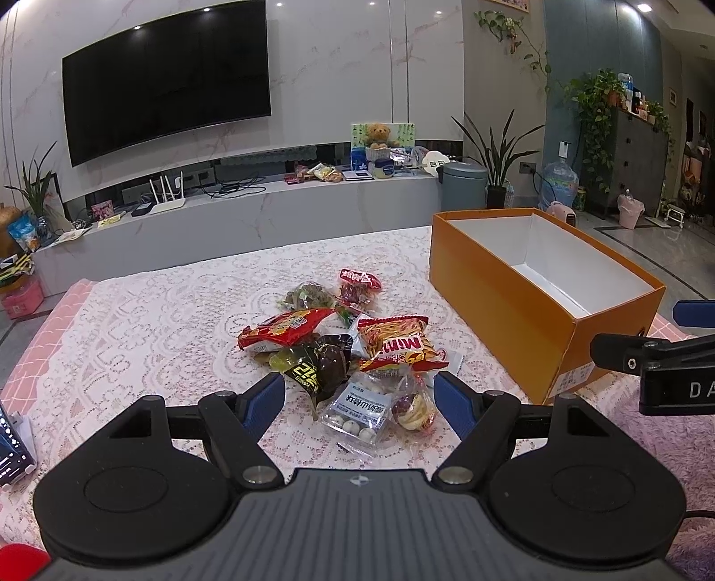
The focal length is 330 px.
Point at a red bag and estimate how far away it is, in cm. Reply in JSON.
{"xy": [286, 328], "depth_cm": 35.0}
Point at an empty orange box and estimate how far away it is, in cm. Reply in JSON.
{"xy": [505, 299], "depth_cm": 33.9}
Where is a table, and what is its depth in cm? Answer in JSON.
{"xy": [148, 330], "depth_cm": 43.8}
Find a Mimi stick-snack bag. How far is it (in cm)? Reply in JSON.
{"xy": [393, 344], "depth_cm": 31.7}
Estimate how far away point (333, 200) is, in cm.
162.9
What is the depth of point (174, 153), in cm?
149.2
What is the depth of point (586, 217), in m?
2.112
